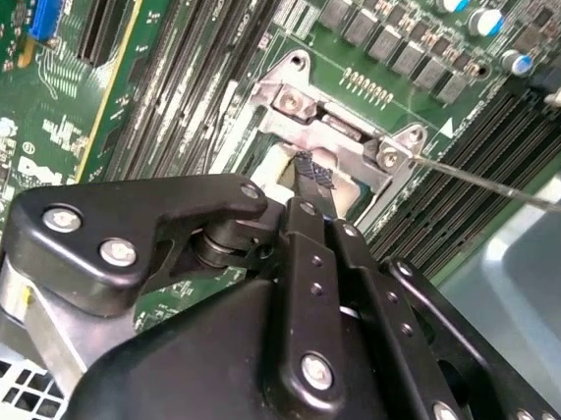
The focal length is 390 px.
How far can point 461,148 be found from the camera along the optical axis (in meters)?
0.156

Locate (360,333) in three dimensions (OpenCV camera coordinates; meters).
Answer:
(0.018, 0.028, 0.088)

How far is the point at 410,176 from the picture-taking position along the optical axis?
0.166 metres

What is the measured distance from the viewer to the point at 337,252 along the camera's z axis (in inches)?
4.52

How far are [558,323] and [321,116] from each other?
117 mm

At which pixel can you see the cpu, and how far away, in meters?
(272,165), 0.158 meters

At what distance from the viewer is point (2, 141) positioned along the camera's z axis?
163 mm

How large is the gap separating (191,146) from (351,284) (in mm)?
93

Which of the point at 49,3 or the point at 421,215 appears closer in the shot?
the point at 49,3

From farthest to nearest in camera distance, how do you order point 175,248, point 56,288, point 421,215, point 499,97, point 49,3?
1. point 421,215
2. point 499,97
3. point 49,3
4. point 175,248
5. point 56,288

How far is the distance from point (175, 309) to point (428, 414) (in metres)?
0.170

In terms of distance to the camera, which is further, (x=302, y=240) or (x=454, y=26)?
(x=454, y=26)

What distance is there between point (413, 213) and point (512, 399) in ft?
0.322

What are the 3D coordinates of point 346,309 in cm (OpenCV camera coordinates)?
(1.6, 2.5, 9.7)

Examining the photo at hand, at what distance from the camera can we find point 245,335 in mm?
71

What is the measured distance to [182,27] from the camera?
0.452ft

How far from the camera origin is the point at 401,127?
0.517ft

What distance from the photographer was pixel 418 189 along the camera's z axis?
0.563 ft
